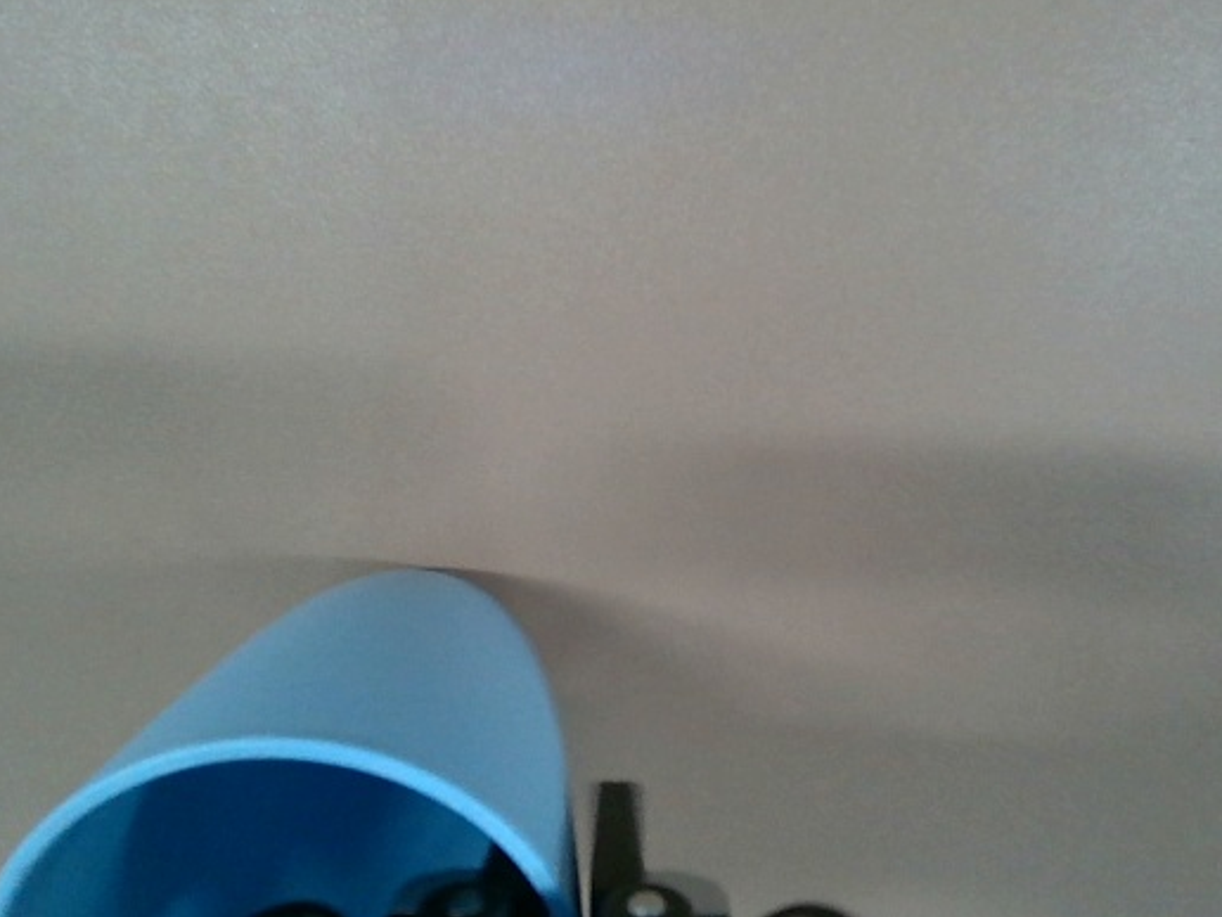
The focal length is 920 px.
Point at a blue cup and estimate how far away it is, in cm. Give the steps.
Pixel: (375, 745)
Edges: (65, 801), (569, 824)
Size in the image = sqrt((569 - 65)^2 + (824 - 801)^2) = 505 px
True size: about 6.8 cm
Distance from the camera = focal length * true size / size in the image = 920 * 6.8 / 505 = 12.4 cm
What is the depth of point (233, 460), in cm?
21.2
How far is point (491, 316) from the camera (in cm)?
20.0
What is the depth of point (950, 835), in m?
0.227
